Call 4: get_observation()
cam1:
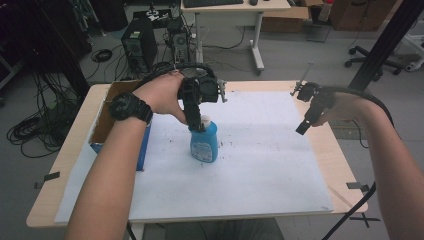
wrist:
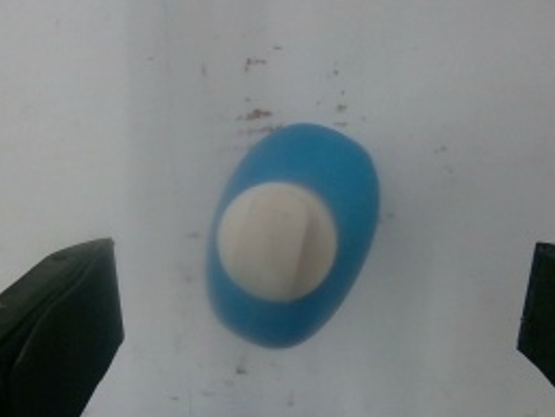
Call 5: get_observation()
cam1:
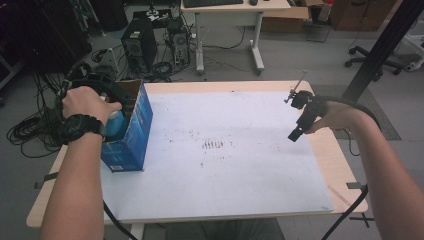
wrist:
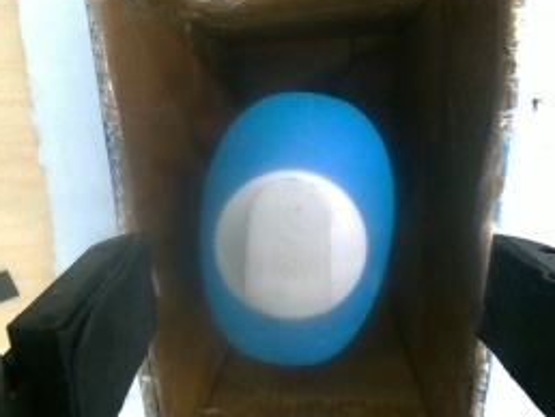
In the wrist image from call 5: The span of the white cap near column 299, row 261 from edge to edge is 31 millimetres.
